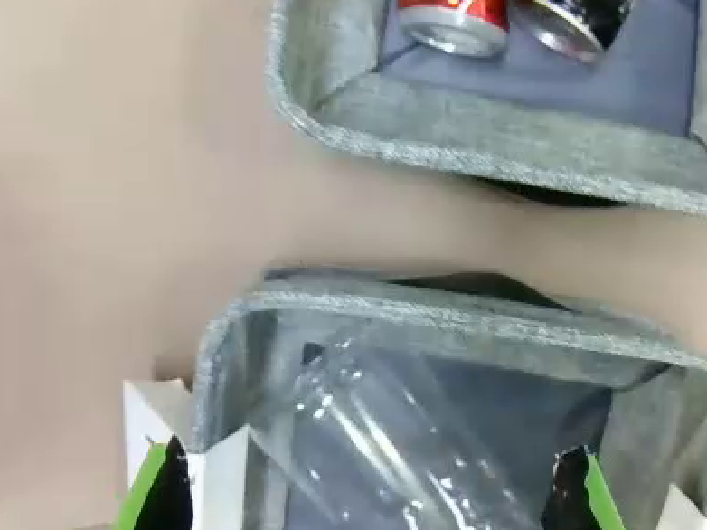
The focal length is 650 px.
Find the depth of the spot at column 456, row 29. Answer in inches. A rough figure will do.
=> 11 in
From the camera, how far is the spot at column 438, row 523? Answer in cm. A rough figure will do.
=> 33 cm
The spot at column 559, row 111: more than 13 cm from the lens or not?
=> Yep
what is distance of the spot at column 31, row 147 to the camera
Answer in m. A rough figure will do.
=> 0.35 m
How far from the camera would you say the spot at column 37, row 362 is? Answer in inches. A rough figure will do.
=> 14 in
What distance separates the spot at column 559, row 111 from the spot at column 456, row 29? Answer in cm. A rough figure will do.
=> 7 cm
